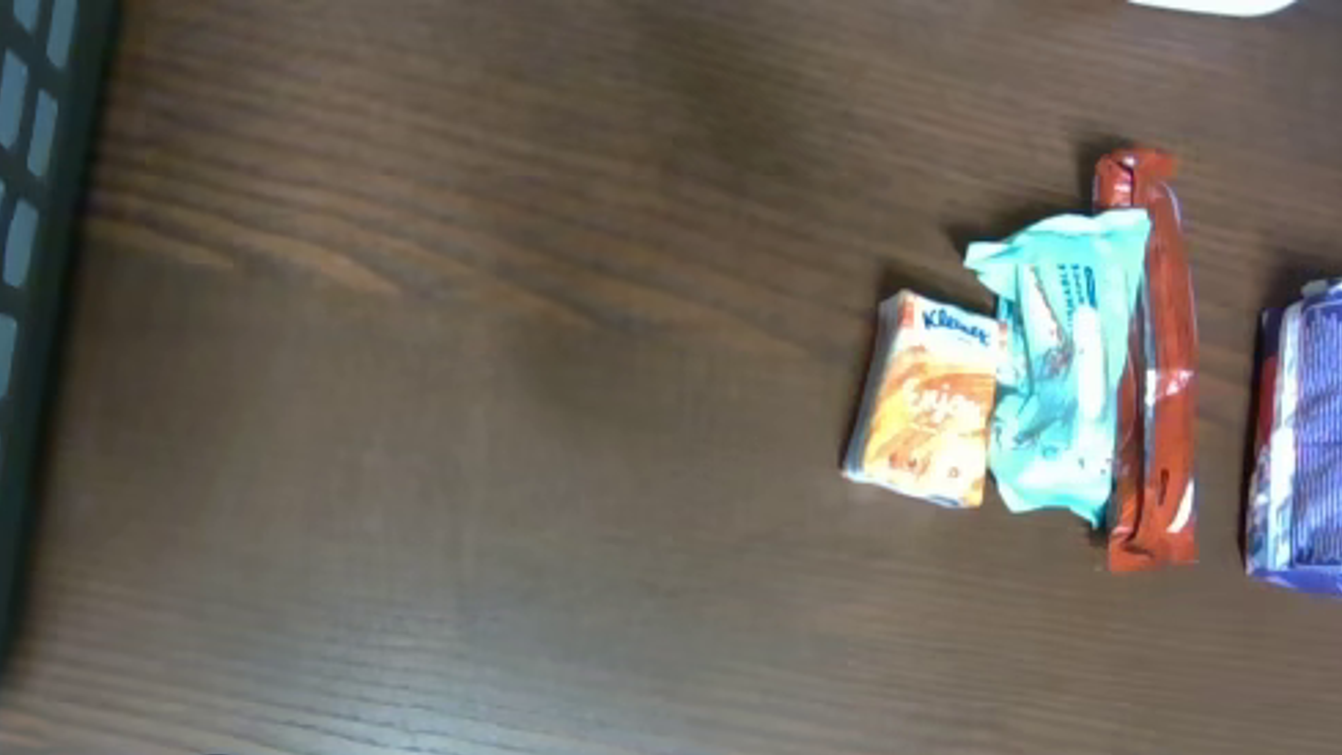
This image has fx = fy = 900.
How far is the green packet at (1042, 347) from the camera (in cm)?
35.0
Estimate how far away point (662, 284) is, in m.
0.36
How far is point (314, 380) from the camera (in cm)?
33.5
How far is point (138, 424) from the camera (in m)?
0.33
